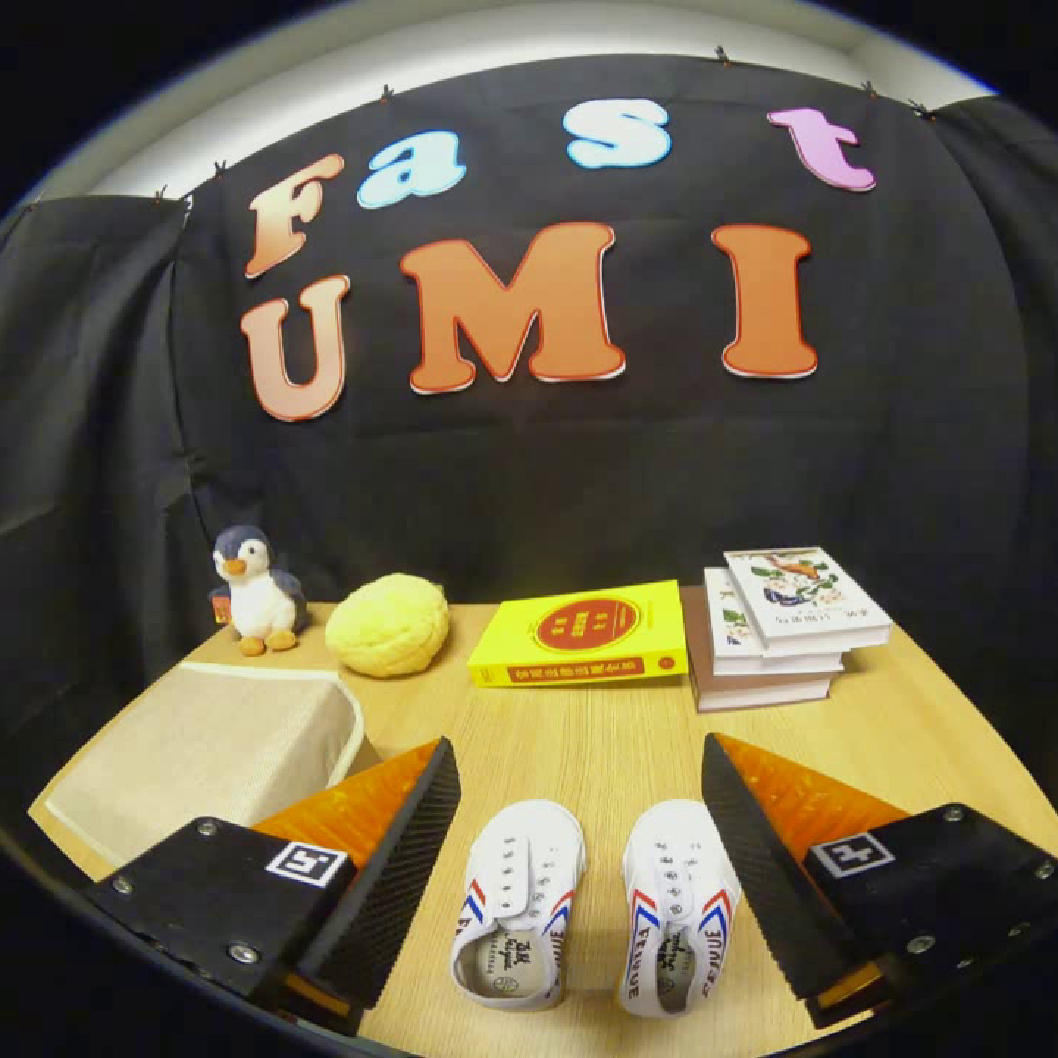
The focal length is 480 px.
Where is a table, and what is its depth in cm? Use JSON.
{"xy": [589, 750], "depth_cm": 45.2}
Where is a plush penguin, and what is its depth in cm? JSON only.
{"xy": [257, 592], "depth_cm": 64.2}
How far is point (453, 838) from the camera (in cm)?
33.6
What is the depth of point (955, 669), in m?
0.724
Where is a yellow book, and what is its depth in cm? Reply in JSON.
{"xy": [582, 635], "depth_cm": 58.3}
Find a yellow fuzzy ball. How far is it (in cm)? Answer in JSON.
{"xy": [387, 625], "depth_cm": 56.5}
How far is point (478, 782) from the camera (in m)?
0.410
